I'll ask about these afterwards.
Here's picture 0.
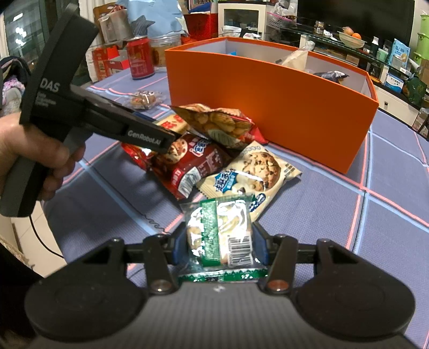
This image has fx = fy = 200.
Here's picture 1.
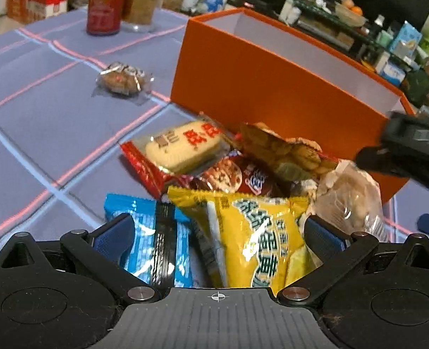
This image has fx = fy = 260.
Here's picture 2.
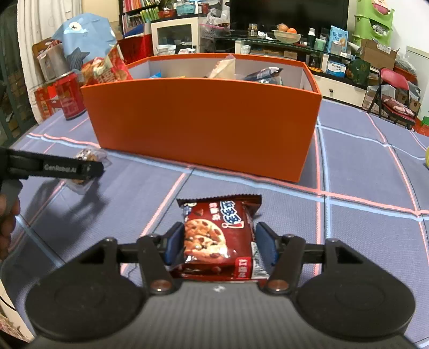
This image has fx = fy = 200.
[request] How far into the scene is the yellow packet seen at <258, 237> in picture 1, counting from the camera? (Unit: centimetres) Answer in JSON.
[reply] {"value_cm": 13.3}
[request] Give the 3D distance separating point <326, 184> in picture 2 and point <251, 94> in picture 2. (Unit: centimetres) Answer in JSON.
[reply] {"value_cm": 13.7}
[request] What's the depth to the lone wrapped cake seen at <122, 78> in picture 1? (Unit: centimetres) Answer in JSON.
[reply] {"value_cm": 27.5}
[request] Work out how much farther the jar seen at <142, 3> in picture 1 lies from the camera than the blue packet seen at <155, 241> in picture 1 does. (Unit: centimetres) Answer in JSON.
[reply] {"value_cm": 23.3}
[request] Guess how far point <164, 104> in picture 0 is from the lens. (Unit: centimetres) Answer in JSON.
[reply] {"value_cm": 33.1}
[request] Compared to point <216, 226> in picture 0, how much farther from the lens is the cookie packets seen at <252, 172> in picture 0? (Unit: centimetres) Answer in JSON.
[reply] {"value_cm": 5.9}
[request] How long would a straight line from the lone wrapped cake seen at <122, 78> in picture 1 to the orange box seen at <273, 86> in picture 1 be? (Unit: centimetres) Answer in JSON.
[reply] {"value_cm": 16.9}
